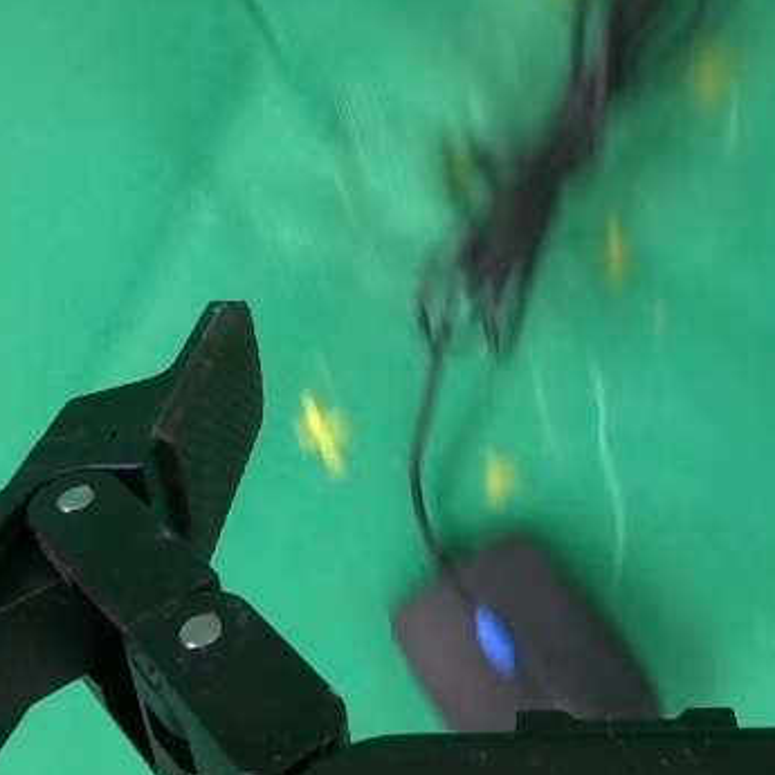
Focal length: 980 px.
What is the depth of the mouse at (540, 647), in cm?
31.8
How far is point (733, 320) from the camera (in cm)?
31.9
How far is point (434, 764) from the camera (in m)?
0.067
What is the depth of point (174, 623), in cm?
8.2
